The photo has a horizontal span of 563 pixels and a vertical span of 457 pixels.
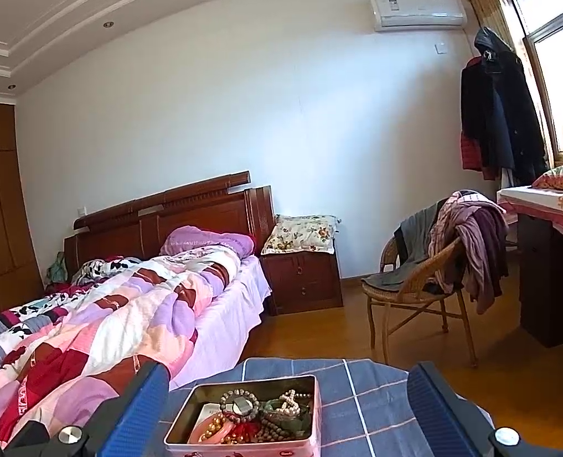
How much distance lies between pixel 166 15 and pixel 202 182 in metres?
1.718

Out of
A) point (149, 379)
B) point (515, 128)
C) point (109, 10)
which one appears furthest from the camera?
point (109, 10)

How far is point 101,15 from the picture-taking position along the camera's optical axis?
2259 mm

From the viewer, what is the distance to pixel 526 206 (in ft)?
4.067

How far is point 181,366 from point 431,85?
2.641 m

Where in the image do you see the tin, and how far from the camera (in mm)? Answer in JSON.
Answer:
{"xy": [247, 424], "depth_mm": 400}

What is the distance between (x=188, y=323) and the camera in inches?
44.36

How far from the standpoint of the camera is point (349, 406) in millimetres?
432

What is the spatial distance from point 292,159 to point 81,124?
83.47 inches

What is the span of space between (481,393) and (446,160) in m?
1.891

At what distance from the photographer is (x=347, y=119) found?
2.528 m

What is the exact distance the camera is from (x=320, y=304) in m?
2.338

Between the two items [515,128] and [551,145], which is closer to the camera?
[515,128]

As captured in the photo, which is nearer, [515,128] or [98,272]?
[515,128]

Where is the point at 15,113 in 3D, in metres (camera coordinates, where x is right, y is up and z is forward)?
(-3.086, 1.476, 2.918)

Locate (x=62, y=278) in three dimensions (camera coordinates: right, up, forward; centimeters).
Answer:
(-208.2, -41.2, 272.8)

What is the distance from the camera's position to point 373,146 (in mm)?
2521

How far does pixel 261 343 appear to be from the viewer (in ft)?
6.520
